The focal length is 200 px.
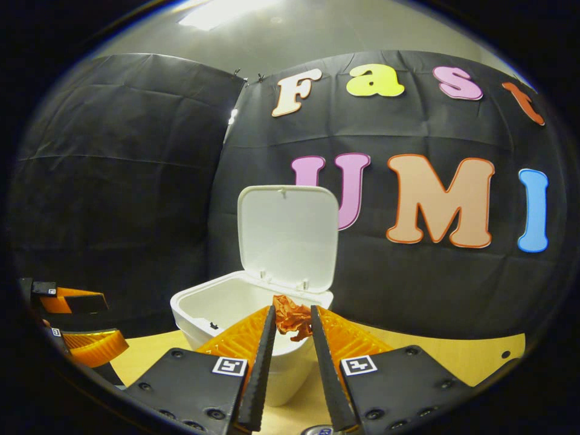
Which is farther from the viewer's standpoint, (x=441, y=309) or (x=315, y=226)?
(x=441, y=309)

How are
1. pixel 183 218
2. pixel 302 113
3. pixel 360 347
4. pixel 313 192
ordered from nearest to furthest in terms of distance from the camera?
pixel 360 347 → pixel 313 192 → pixel 302 113 → pixel 183 218

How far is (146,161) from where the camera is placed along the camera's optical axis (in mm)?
841

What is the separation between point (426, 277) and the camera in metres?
0.48

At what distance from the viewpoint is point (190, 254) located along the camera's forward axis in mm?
1019

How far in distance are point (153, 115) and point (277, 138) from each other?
0.78 metres

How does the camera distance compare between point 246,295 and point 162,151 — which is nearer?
point 246,295

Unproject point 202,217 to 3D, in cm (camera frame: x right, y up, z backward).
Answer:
(-50.5, 0.8, -107.8)

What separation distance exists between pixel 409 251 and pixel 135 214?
1256 millimetres

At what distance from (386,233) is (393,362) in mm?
586

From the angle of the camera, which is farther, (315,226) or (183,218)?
(183,218)

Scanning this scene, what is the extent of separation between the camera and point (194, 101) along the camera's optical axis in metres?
0.89

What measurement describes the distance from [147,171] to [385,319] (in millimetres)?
1339

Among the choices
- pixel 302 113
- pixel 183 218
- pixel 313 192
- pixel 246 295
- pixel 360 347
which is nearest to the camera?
pixel 360 347

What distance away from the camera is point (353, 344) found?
81 millimetres

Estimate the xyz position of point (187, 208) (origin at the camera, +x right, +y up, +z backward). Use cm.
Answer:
(-56.3, 7.2, -99.5)

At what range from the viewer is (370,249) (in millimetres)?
606

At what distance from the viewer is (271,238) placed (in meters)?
0.38

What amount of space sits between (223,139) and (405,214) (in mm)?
1102

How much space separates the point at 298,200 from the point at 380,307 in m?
0.52

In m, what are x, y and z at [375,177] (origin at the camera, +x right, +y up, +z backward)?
(0.281, 0.154, -0.605)

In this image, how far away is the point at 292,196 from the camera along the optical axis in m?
0.34

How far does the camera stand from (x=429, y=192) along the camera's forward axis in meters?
0.49
